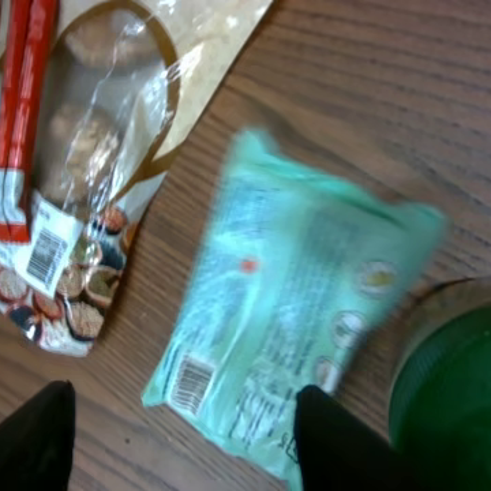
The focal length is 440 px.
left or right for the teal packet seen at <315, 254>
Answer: For the teal packet seen at <315, 254>, it's right.
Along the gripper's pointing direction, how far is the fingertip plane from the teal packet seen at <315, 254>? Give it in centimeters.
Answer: 7.2 centimeters along the approach axis.
